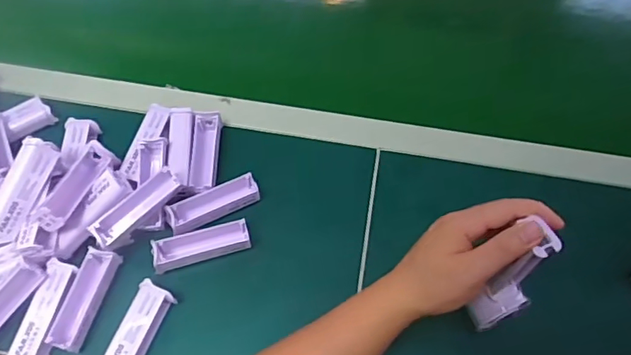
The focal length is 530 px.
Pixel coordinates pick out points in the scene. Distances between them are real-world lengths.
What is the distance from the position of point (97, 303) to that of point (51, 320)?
42 mm

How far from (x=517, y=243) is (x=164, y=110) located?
1.349ft

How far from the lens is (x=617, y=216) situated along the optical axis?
55.1 cm

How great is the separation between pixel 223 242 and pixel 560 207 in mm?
419

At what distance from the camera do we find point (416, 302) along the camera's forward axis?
16.76 inches

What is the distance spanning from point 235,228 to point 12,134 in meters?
0.286

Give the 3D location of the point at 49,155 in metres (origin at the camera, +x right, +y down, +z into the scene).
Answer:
(-0.268, -0.022, 0.530)

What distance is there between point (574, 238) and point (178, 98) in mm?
519

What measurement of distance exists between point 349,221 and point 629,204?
0.282 metres

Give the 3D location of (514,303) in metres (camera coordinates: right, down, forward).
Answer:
(0.184, 0.116, 0.486)

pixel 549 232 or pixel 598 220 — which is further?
pixel 598 220

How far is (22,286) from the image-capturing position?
0.519m

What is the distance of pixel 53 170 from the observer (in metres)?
0.555

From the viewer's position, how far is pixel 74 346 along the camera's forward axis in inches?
19.79

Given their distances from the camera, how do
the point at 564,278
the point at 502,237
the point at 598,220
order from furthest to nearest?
1. the point at 564,278
2. the point at 598,220
3. the point at 502,237

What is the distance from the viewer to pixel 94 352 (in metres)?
0.515

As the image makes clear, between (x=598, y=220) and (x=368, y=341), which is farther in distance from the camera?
(x=598, y=220)

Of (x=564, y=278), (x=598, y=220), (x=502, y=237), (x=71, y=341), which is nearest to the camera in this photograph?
(x=502, y=237)

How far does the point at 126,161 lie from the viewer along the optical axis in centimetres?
58.8

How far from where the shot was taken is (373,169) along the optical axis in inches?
23.86

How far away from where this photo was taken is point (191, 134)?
60.1cm

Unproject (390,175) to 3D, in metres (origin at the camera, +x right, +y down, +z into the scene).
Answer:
(0.093, -0.003, 0.653)

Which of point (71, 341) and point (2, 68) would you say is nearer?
point (71, 341)
